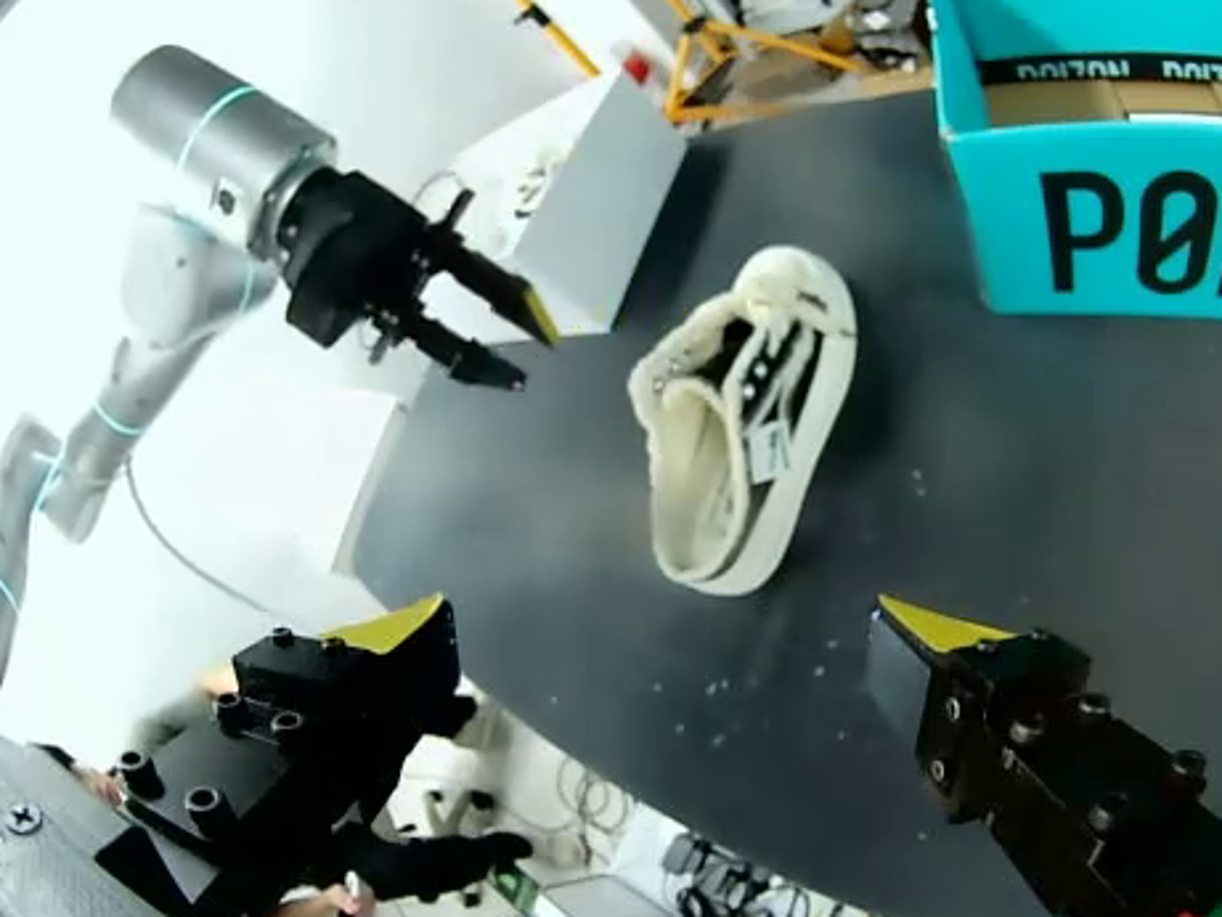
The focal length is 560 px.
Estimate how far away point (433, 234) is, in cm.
30.8
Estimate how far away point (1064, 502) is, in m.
0.259
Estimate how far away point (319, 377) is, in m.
1.416
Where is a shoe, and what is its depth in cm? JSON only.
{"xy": [748, 406], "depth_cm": 33.0}
